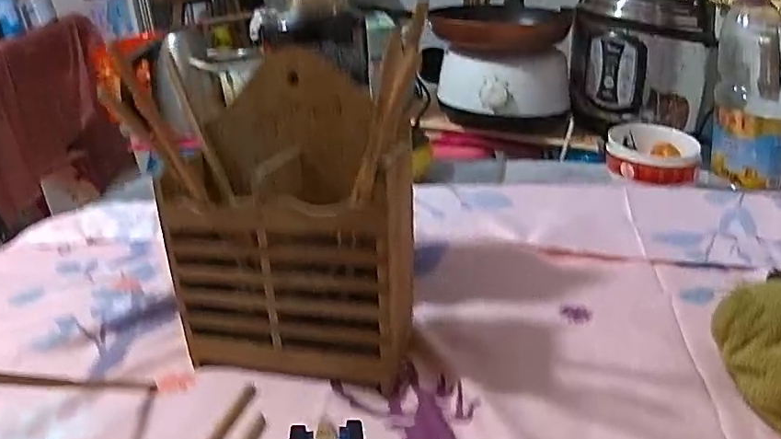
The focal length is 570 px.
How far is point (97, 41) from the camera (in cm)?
201.3
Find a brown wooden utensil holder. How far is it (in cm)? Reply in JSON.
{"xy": [291, 281], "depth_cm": 32.7}
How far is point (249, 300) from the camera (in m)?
0.343
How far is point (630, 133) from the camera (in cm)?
60.3
